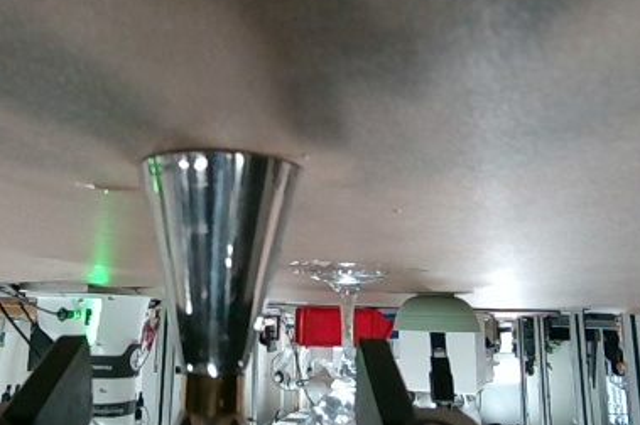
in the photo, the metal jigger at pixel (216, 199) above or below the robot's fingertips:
Above
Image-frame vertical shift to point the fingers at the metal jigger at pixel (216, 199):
Up
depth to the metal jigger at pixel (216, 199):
14.8 centimetres
